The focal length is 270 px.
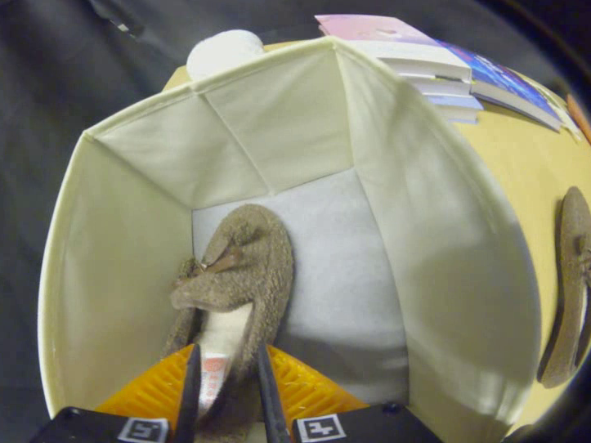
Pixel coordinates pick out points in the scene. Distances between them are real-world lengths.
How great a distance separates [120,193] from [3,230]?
1.174 ft

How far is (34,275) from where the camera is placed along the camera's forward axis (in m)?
0.30

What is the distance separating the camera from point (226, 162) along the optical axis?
0.21 m

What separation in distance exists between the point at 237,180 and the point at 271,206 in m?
0.04

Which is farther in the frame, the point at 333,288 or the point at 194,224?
the point at 194,224

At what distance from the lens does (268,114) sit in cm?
17.8

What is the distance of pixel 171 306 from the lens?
0.634 ft

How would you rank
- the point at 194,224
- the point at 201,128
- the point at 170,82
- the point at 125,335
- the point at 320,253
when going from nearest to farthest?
the point at 125,335
the point at 201,128
the point at 320,253
the point at 194,224
the point at 170,82

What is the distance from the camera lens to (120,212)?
0.540 ft

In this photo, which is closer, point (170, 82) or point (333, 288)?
point (333, 288)

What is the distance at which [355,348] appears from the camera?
190 mm

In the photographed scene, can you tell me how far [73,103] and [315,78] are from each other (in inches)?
21.64

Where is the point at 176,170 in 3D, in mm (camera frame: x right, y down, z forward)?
(-97, -52, 207)

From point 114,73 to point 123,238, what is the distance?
0.63 meters

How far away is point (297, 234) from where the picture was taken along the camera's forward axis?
0.795ft

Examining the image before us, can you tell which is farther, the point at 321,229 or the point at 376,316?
the point at 321,229

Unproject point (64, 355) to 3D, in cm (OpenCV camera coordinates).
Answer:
(-11.7, 7.9, 8.3)

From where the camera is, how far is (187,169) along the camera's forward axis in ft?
0.69

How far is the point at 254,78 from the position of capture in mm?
147

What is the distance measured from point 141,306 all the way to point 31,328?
40.1cm

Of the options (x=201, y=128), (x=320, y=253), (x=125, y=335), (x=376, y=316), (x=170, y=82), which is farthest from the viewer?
(x=170, y=82)

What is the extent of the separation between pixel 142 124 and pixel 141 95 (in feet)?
2.00

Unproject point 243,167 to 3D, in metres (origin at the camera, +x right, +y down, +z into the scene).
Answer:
(-0.043, -0.054, 0.224)
